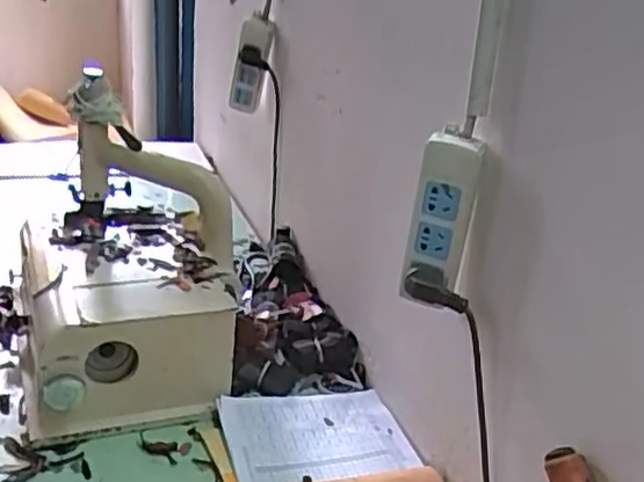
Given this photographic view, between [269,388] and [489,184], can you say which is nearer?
[489,184]

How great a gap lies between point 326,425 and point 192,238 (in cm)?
31.6

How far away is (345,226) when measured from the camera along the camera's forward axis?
130.6 centimetres

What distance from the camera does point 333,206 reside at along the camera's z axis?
128.7 centimetres

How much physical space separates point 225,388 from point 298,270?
29.9 cm

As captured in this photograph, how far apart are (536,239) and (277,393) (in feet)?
1.375

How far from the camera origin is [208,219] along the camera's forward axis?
98.4 cm

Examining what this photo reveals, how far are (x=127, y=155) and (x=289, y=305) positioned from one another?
32.5cm

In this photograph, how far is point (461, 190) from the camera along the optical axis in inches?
25.94

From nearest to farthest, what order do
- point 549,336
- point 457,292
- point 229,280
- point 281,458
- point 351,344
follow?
point 549,336, point 457,292, point 281,458, point 229,280, point 351,344

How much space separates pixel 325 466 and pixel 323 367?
0.602 feet

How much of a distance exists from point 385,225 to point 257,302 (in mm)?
268

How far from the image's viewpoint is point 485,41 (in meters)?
0.696

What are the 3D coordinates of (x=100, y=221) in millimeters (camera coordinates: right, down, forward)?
(-306, -26, 1002)

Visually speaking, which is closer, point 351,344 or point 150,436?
point 150,436

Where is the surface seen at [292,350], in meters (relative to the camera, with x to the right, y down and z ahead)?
(-0.040, 0.150, 0.997)

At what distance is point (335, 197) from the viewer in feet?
4.123

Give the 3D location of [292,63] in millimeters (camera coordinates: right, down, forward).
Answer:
(-44, -269, 1104)

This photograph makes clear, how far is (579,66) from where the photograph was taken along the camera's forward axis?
66.4cm

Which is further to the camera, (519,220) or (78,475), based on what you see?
(78,475)

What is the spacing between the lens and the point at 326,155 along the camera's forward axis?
1.188m

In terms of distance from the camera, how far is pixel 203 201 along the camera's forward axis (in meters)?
0.962

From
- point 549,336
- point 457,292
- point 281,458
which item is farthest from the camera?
point 281,458
